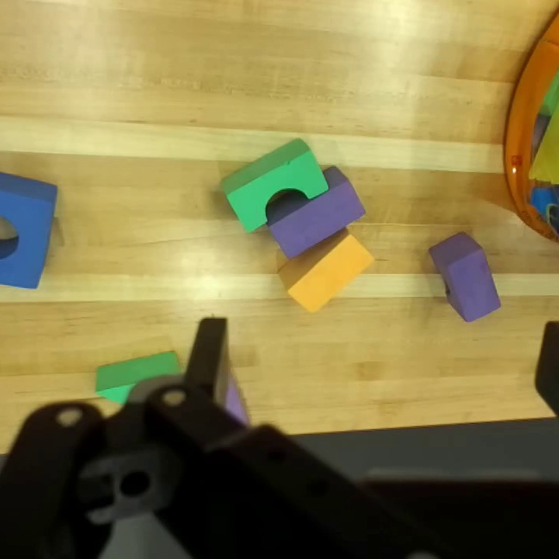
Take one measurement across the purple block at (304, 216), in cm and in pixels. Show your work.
True size ≈ 7.4 cm
Edge pixels: (273, 235), (353, 188)
Size in pixels = sqrt((353 - 273)^2 + (235 - 188)^2) = 93 px
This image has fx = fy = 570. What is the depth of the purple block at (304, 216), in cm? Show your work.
Depth = focal length * true size / size in pixels = 570 * 7.4 / 93 = 45.4 cm
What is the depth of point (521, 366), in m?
0.646
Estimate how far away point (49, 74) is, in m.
0.405
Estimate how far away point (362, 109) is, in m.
0.464
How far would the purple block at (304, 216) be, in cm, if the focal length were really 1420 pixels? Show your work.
Depth = focal length * true size / size in pixels = 1420 * 7.4 / 93 = 113.0 cm
